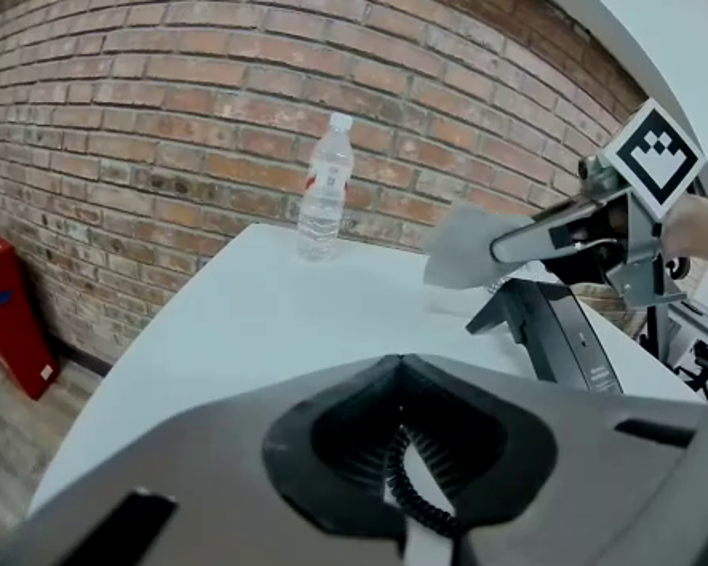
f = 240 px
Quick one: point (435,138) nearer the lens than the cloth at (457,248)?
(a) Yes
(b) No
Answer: (b) No
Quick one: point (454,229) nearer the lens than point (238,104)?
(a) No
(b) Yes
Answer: (b) Yes
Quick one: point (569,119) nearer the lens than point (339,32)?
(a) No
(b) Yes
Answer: (a) No
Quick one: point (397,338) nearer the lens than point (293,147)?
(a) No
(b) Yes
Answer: (b) Yes
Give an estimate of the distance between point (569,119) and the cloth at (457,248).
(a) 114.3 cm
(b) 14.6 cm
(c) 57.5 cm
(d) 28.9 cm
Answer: (c) 57.5 cm
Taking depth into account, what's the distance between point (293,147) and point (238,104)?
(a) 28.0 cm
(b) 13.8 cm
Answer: (b) 13.8 cm
